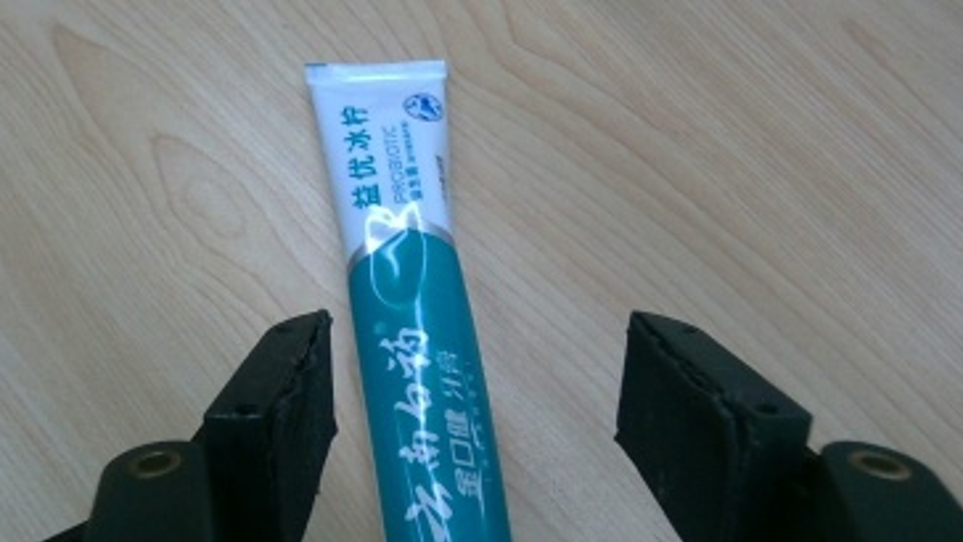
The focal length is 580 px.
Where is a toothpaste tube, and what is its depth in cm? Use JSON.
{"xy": [379, 99], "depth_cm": 18.0}
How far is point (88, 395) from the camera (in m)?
0.161
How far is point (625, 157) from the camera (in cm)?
19.5
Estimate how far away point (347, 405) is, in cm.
16.6
